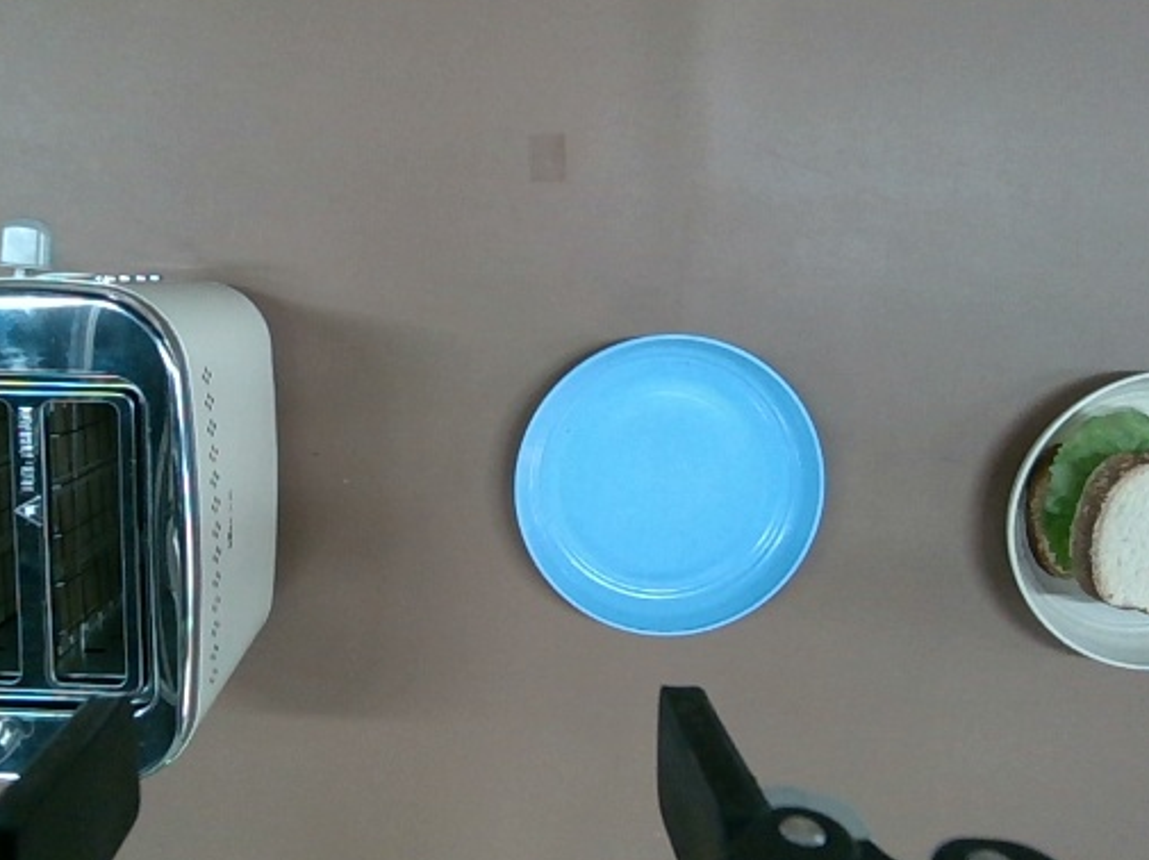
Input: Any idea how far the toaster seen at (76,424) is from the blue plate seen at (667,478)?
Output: 0.361 m.
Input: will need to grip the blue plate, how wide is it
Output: 0.197 m.
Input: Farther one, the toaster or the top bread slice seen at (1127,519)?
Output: The top bread slice.
